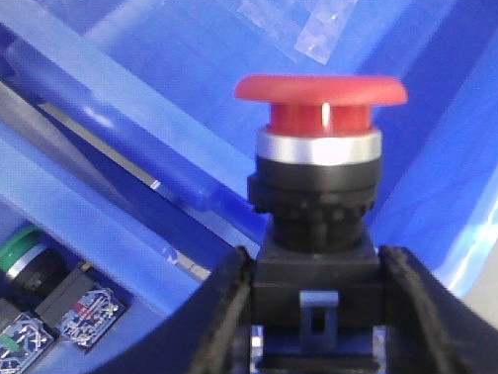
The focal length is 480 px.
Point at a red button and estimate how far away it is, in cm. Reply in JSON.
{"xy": [310, 106], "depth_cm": 10.1}
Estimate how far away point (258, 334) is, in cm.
10.9
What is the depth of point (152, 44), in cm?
37.0
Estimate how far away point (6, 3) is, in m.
0.19
